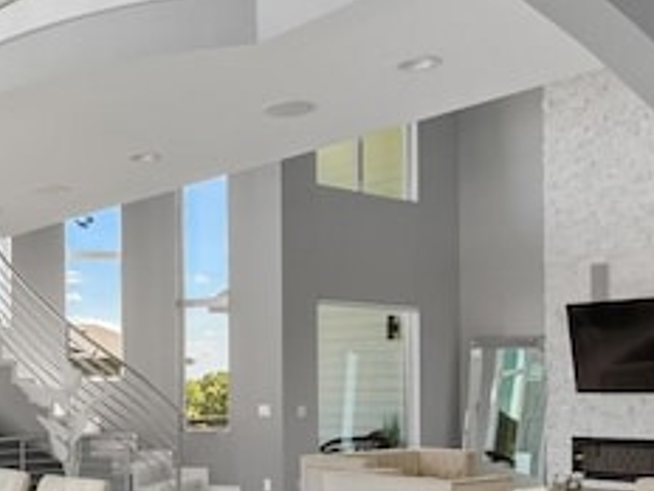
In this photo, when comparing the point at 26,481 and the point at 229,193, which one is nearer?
the point at 26,481

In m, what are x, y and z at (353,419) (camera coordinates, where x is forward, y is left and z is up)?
(11.63, -0.30, -2.05)

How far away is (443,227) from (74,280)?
4593 mm

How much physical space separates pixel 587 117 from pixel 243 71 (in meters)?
7.11

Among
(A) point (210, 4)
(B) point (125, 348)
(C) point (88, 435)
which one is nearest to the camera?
(A) point (210, 4)

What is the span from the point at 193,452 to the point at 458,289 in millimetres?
3952

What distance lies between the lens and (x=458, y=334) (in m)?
12.7

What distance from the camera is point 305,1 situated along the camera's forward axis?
4190mm

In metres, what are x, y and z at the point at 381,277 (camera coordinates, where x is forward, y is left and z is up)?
(11.81, -0.60, -0.40)

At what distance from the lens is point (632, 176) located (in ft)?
35.9

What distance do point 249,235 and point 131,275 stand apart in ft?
5.59

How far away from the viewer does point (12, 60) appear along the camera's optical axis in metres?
5.04

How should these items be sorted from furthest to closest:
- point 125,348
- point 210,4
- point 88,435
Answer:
1. point 125,348
2. point 88,435
3. point 210,4

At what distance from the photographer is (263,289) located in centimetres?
1079

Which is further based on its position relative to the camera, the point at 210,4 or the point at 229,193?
the point at 229,193

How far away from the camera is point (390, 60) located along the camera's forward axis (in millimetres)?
4668

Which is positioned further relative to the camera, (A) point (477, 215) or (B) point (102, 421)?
(A) point (477, 215)

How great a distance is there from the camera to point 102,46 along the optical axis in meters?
4.72

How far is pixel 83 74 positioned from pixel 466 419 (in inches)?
339

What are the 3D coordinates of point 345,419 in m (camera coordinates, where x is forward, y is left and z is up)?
(11.52, -0.20, -2.03)

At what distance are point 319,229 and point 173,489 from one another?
3.32 m

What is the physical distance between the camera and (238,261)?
36.2 feet

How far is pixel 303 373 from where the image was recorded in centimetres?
1067
